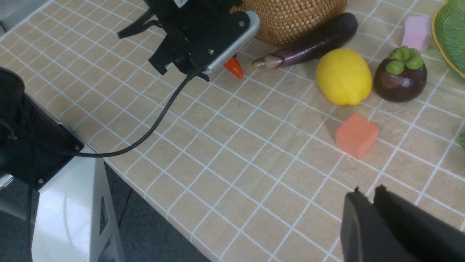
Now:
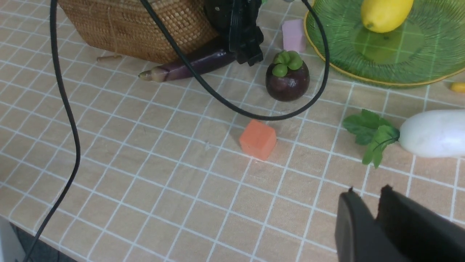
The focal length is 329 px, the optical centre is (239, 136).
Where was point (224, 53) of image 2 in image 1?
[335, 39]
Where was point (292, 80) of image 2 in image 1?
[406, 80]
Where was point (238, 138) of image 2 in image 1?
[333, 130]
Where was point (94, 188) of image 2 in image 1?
[185, 148]
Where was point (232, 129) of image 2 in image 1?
[328, 120]
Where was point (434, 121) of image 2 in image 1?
out of view
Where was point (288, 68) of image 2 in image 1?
[406, 66]
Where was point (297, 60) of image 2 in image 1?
[418, 59]
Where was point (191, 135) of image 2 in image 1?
[283, 118]
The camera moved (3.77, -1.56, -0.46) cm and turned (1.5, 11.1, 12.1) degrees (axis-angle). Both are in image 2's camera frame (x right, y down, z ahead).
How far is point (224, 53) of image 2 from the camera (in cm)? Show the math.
In image 1: (335, 39)
Lens distortion: small
Without the rotation = (335, 39) rotated by (-1.5, -11.1, -12.1) degrees = (248, 40)
Parallax in x = 248 − 224 = 24 px
Pixels from centre = 248 − 239 = 9 px
Depth = (focal length × move right − pixels from centre × move ahead) / parallax = (329 × 3.77 − 9 × (-0.46)) / 24 = (1240.33 − (-4.14)) / 24 = 1244.47 / 24 = 51.9 cm
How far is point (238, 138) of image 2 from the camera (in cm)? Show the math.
In image 1: (333, 130)
Lens distortion: small
Without the rotation = (333, 130) rotated by (-1.5, -11.1, -12.1) degrees = (265, 126)
Parallax in x = 265 − 238 = 27 px
Pixels from centre = 265 − 239 = 26 px
Depth = (focal length × move right − pixels from centre × move ahead) / parallax = (329 × 3.77 − 26 × (-0.46)) / 27 = (1240.33 − (-11.96)) / 27 = 1252.29 / 27 = 46.4 cm
